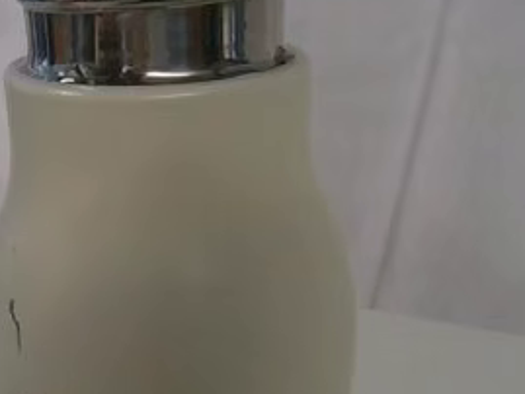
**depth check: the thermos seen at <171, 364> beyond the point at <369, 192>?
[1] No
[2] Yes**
[1]

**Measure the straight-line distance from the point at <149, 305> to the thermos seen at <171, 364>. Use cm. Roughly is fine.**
1 centimetre.

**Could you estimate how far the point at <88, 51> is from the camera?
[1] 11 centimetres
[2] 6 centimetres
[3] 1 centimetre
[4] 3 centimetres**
[1]

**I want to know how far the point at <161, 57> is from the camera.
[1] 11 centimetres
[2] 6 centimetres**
[1]

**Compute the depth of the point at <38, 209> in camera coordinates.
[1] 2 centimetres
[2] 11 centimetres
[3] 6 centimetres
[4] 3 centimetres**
[2]

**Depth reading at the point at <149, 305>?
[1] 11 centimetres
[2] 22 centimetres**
[1]

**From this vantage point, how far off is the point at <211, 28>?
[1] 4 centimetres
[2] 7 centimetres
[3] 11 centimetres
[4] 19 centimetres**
[3]

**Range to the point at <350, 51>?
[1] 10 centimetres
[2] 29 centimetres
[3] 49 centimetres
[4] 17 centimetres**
[3]

